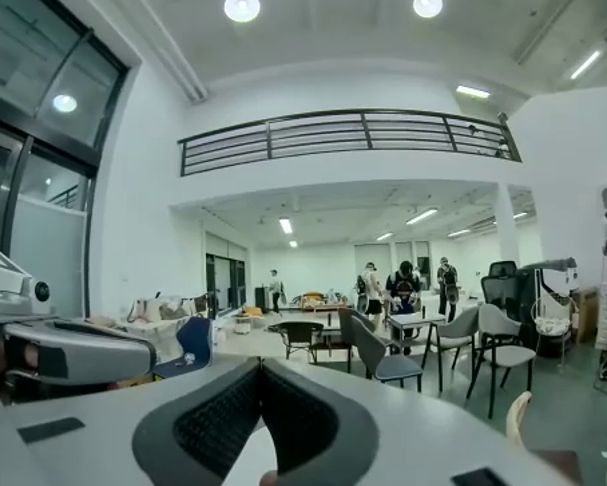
pixel (181, 312) camera range: 1.99 metres
depth at pixel (389, 109): 3.23 metres
Euclidean pixel (400, 313)–pixel (100, 94): 5.66 metres
range pixel (389, 109) to pixel (222, 340): 5.40 metres
which nearer pixel (379, 83) vs pixel (100, 94): pixel (100, 94)
pixel (222, 340) observed depth: 3.66 metres
